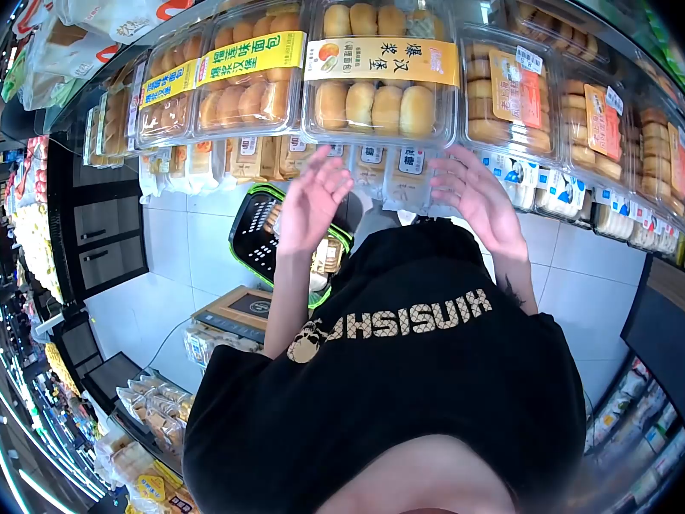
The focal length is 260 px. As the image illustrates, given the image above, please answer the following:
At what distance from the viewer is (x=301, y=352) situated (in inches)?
11.00

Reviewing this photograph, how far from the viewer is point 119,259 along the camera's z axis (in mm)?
1763

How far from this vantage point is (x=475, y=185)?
23.0 cm

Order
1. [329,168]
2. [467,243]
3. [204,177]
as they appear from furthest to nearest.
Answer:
[204,177] > [467,243] > [329,168]

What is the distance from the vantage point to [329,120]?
26.9 centimetres

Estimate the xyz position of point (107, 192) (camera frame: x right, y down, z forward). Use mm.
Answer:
(-1858, -518, 1418)

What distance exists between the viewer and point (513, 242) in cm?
25.7

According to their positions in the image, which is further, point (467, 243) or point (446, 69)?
point (467, 243)

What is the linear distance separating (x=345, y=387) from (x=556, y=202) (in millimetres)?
650

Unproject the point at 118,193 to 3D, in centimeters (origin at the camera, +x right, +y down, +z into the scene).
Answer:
(-181.2, -51.6, 151.8)

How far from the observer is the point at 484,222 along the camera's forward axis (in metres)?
0.284

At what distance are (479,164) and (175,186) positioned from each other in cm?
99.1

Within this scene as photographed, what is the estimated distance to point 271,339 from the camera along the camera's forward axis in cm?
38.8

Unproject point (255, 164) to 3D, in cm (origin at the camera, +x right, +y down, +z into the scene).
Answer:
(-24.2, -25.8, 67.7)

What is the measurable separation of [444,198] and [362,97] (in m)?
0.151

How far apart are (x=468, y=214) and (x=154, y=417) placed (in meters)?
1.158

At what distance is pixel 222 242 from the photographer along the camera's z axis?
1.731 m

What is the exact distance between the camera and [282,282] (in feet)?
1.182

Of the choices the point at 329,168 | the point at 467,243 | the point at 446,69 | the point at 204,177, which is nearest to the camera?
the point at 446,69

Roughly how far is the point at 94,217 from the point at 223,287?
4.146ft

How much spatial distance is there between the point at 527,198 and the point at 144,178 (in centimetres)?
124.5
